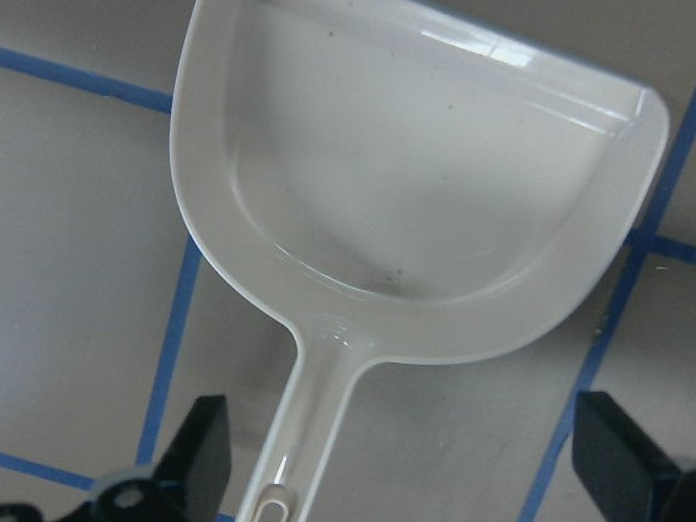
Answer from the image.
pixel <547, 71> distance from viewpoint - 293 mm
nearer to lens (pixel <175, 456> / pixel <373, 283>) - pixel <175, 456>
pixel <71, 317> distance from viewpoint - 335 mm
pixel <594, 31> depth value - 292 mm
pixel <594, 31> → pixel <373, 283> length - 174 mm
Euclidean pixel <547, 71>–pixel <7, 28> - 281 mm
